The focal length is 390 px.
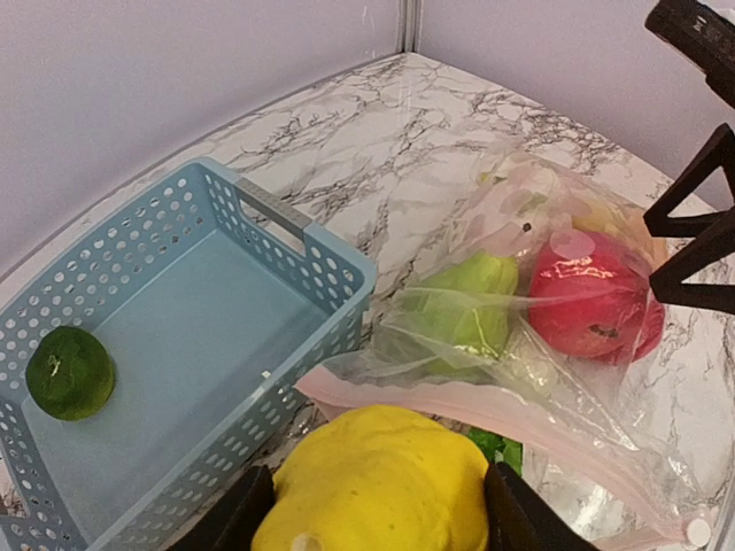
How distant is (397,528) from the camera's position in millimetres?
62

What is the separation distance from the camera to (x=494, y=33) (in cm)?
55.3

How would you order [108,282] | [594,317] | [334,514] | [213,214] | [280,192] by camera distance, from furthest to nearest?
[280,192] → [213,214] → [108,282] → [594,317] → [334,514]

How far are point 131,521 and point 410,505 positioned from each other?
16.5cm

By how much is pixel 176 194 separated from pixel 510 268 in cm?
27.6

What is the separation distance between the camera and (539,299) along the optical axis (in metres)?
0.20

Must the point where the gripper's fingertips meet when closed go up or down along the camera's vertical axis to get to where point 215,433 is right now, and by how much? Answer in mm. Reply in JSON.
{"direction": "down", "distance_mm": 20}

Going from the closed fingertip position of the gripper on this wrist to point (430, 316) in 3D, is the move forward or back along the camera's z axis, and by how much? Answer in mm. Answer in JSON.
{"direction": "forward", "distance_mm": 133}

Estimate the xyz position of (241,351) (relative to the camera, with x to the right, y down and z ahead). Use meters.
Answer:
(-0.102, 0.053, 0.286)

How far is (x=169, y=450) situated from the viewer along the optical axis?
0.777 ft

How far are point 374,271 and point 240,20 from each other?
45.0 centimetres

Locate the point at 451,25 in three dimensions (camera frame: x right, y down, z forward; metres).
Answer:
(0.143, -0.474, 0.597)

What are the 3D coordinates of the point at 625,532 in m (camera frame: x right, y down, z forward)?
(0.180, 0.178, 0.199)

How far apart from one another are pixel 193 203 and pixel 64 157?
23.5cm

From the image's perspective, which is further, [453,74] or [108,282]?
[453,74]

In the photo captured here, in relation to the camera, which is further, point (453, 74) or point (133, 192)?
point (453, 74)

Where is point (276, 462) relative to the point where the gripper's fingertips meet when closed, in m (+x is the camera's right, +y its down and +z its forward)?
(-0.067, 0.068, 0.146)

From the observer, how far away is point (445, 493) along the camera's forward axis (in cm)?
7.3

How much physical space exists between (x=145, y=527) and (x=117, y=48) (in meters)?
0.48

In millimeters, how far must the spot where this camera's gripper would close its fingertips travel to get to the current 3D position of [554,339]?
147

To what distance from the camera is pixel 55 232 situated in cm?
38.0

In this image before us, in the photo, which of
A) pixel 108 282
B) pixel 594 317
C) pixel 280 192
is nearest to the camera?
pixel 594 317

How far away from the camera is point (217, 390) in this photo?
266mm

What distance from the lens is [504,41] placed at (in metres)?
0.55

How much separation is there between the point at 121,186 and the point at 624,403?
0.61m

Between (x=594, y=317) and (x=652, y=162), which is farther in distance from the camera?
(x=652, y=162)

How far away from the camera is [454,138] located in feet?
1.53
